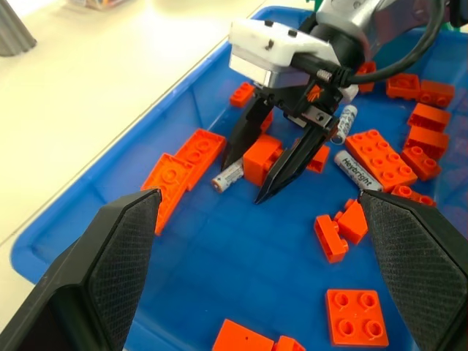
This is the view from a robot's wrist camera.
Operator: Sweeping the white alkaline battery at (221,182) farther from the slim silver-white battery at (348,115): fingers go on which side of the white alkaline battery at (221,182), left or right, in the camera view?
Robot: right
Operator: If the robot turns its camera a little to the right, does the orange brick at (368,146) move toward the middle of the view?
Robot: yes
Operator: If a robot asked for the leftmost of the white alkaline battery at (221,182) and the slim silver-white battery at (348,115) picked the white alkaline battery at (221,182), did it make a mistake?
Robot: no
